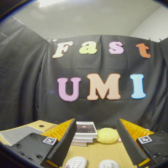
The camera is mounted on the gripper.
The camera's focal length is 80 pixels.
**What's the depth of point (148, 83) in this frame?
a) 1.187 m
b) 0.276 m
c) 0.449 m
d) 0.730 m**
d

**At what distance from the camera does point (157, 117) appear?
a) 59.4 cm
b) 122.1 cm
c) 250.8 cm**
a

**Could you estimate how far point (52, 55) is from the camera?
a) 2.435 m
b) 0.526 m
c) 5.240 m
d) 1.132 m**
d

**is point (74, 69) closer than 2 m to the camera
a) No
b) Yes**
b

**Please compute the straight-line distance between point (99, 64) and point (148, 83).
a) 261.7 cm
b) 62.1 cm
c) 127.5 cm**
b

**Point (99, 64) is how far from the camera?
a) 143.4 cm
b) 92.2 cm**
b

